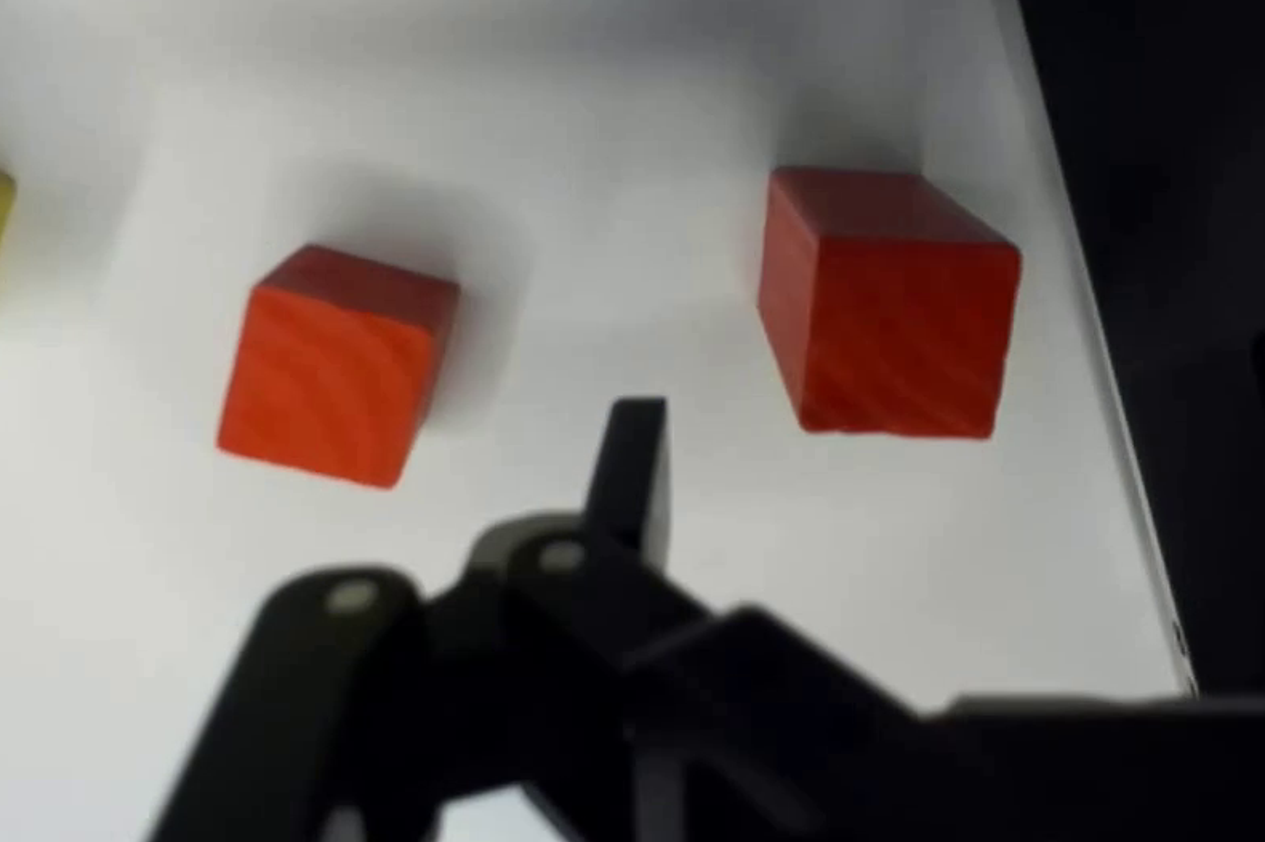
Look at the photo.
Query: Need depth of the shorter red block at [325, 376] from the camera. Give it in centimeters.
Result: 18.7 cm, roughly.
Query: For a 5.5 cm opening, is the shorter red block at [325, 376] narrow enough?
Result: yes
